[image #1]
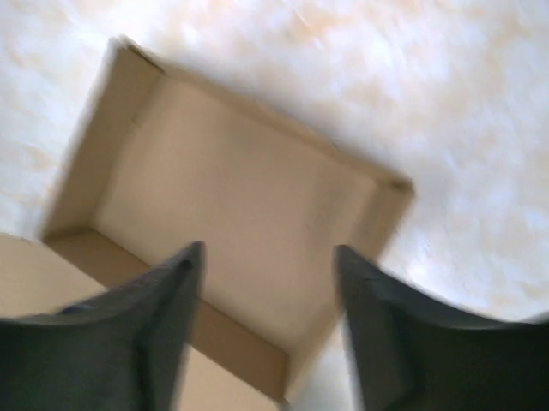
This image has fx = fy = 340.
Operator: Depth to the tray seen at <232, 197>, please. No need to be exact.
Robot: 0.32 meters
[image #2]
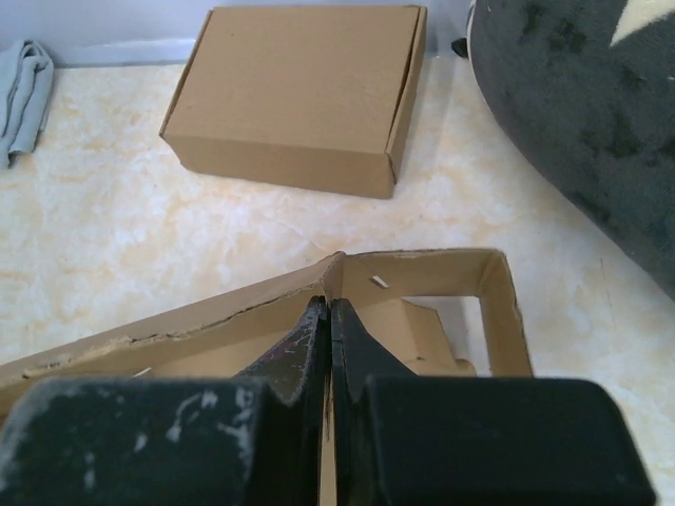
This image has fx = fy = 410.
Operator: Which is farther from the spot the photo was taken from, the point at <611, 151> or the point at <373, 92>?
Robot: the point at <373, 92>
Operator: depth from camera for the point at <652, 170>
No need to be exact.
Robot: 0.24 meters
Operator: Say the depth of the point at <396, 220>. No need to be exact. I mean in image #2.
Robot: 0.43 meters
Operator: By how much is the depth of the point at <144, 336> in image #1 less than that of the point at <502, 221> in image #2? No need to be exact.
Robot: 0.32 meters
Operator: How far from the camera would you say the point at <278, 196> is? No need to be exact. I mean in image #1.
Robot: 0.31 meters
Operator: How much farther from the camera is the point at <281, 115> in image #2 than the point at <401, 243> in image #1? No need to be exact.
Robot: 0.14 meters
